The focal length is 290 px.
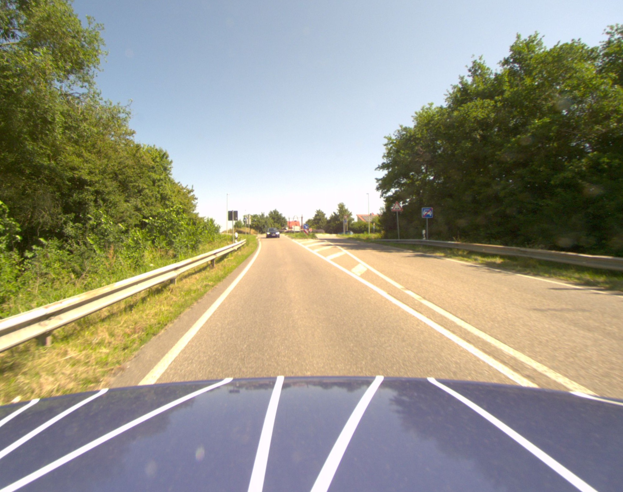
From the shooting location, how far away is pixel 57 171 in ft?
36.2

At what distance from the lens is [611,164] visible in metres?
14.0

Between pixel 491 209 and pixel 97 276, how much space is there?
2000cm

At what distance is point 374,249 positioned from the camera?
19.3 meters

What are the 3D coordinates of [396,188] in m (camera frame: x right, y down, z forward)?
(8.22, -5.77, 30.00)

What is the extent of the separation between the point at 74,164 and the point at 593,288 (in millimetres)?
17997

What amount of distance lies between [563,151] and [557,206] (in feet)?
10.5

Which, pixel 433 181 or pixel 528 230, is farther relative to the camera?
pixel 433 181

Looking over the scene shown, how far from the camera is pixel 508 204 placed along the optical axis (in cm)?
1609

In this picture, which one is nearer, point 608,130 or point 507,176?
point 608,130

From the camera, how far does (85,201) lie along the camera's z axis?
13274 mm

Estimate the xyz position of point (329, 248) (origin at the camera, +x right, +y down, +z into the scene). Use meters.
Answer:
(1.06, 0.15, 20.10)

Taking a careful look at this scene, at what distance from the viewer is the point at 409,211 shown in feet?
124

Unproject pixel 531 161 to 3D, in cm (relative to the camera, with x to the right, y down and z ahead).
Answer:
(1219, -481, 1777)

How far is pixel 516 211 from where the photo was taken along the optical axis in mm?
17622

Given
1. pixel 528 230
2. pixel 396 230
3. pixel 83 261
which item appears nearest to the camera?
pixel 83 261

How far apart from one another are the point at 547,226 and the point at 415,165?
1431cm

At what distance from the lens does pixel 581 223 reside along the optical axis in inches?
539

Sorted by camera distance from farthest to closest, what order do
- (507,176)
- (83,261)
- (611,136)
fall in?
(507,176), (611,136), (83,261)

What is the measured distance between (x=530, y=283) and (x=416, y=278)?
110 inches

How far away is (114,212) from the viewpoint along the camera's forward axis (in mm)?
14637

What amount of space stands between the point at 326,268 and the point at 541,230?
33.9ft

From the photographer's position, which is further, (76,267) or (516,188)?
(516,188)
